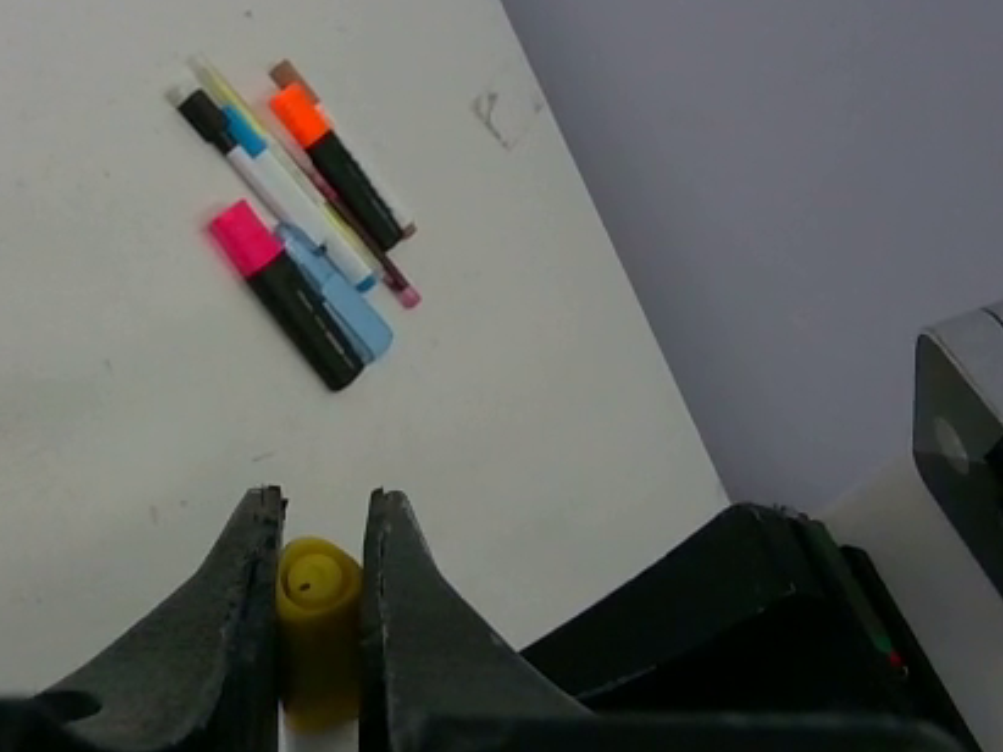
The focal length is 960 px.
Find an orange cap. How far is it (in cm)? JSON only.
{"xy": [303, 123], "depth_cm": 51.7}
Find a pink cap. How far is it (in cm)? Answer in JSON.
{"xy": [240, 228], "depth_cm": 45.7}
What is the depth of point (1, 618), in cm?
33.2
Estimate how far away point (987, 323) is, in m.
0.139
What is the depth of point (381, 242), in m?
0.534
